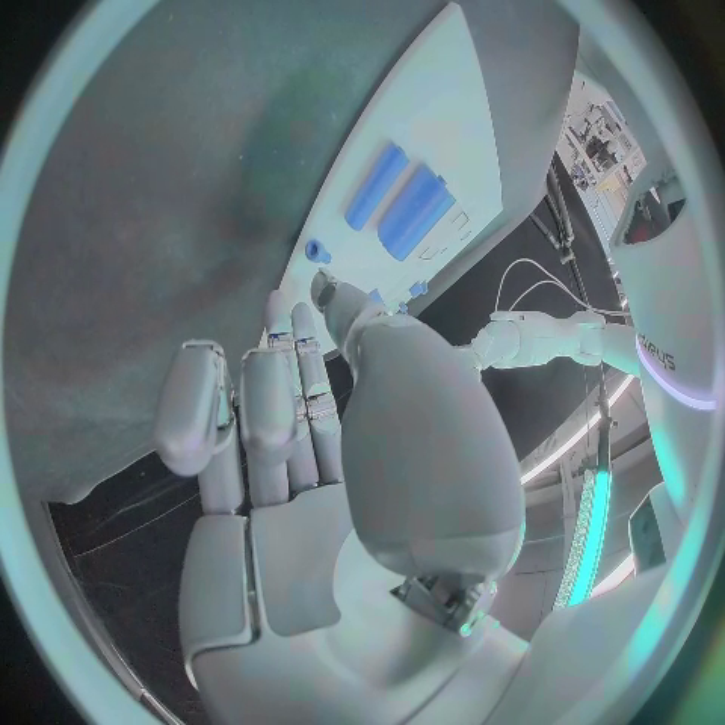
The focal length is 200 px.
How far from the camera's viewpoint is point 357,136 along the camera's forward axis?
0.269 feet

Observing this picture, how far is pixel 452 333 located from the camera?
0.80 meters

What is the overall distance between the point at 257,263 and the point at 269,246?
0.044ft

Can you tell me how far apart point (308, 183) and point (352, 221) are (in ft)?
0.12

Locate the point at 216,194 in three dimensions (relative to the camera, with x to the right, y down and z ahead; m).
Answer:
(-0.063, -0.061, 0.068)

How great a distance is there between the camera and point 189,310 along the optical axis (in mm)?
109

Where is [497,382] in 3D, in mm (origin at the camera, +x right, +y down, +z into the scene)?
(685, 81, 840)

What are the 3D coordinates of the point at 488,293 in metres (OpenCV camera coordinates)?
(0.514, -0.210, 0.673)

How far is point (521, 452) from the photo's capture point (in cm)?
86.0

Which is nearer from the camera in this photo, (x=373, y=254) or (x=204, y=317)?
(x=204, y=317)

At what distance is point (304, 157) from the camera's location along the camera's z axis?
0.269ft

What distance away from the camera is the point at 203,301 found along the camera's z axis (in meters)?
0.11

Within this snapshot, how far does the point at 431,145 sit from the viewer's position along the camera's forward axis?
105 millimetres

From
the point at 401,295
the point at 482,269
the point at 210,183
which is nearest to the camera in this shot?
the point at 210,183

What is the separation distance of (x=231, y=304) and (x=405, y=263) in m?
0.22

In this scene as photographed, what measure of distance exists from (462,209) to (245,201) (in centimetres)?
24.7

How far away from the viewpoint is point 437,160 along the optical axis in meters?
0.12

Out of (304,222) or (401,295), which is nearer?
(304,222)

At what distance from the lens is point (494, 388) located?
0.86 metres

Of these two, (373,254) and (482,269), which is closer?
(373,254)

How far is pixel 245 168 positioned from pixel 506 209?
18.59 inches

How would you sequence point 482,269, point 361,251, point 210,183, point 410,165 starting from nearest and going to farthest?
point 210,183 < point 410,165 < point 361,251 < point 482,269
